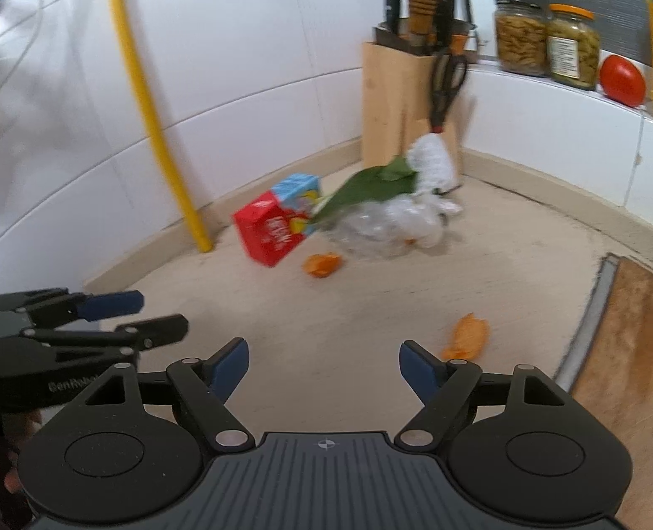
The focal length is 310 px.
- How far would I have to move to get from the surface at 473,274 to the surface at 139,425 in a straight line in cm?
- 30.3 centimetres
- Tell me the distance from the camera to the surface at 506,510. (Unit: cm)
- 3.3 centimetres
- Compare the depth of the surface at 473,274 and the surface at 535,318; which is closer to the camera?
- the surface at 535,318
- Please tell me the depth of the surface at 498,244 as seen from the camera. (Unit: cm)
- 31.6 centimetres
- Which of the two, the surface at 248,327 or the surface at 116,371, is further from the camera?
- the surface at 248,327
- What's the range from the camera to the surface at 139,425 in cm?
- 5.4 centimetres
